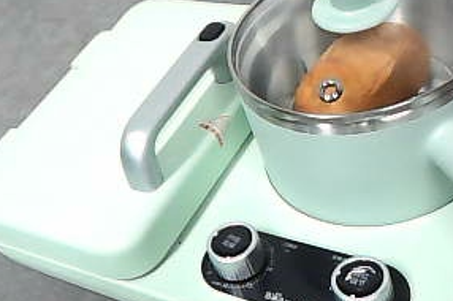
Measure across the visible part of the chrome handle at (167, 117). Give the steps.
Physical size ≈ 12.8 cm
Endpoints: (127, 178), (229, 25)
Size in the image = √((229 - 127)² + (178 - 25)²) = 184 px
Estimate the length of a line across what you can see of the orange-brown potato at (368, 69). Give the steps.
Physical size ≈ 8.0 cm
Endpoints: (296, 90), (429, 52)
Size in the image = √((429 - 296)² + (90 - 52)²) = 138 px
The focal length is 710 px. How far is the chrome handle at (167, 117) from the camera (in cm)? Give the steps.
Depth = focal length × physical size / size in the image = 710 × 12.8 / 184 = 49.4 cm
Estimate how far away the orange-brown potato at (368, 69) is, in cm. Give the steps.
Depth = focal length × physical size / size in the image = 710 × 8.0 / 138 = 41.2 cm
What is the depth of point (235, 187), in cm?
48.9
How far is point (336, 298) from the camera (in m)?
0.399
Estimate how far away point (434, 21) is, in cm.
42.7
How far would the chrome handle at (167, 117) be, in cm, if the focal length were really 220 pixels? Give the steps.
Depth = focal length × physical size / size in the image = 220 × 12.8 / 184 = 15.3 cm
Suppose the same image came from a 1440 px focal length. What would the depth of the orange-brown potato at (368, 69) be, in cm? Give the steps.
Depth = focal length × physical size / size in the image = 1440 × 8.0 / 138 = 83.5 cm
